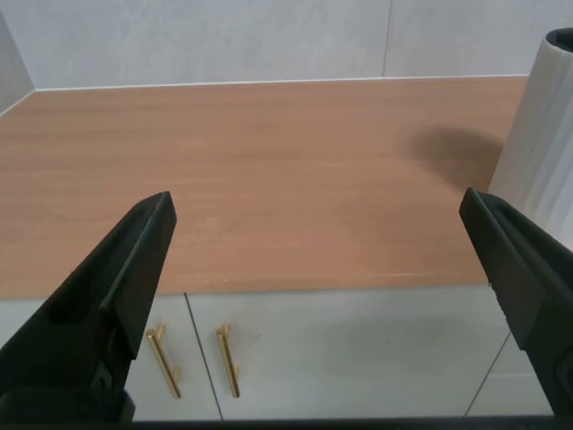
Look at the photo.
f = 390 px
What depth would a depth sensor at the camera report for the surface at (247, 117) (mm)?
713 mm.
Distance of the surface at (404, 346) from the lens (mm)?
495 mm.
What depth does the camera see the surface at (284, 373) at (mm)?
531 mm.
